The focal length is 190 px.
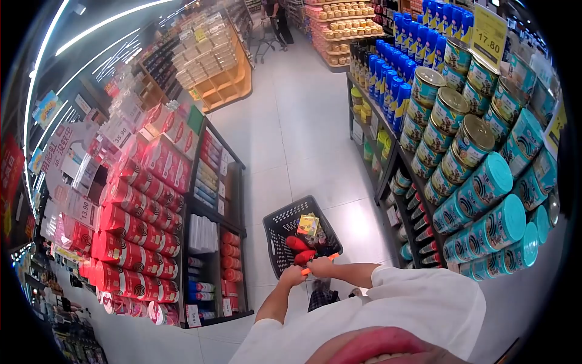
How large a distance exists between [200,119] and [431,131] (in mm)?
1516

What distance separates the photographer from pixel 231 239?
4.612 feet

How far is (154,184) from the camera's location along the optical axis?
2.643ft

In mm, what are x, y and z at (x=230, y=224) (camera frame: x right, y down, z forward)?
(-466, 443, 1484)

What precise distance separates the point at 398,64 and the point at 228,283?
1.856m

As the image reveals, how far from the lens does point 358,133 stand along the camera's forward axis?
165.8cm

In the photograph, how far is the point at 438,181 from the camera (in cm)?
54.5

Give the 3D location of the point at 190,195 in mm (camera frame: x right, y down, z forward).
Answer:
(-598, 150, 1069)

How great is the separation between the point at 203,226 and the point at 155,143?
2.021 ft

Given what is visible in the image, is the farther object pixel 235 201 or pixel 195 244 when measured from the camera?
pixel 235 201

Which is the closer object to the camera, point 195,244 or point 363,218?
point 195,244

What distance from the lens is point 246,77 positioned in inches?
114.91

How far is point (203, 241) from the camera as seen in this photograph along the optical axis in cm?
107.0

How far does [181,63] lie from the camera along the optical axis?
2.257 m

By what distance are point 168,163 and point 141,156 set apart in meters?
0.196

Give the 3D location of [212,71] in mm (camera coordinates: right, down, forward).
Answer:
(-1118, -1514, 2395)

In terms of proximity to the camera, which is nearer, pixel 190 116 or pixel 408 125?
pixel 408 125

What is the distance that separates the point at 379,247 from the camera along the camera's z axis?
4.283 ft

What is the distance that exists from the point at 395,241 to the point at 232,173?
5.242 ft

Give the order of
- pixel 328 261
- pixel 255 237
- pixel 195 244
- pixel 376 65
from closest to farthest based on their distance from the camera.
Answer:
pixel 328 261 → pixel 376 65 → pixel 195 244 → pixel 255 237

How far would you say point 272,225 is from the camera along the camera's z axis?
1268 millimetres

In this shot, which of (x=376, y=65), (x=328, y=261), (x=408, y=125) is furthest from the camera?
(x=376, y=65)

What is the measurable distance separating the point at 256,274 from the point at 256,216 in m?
0.551
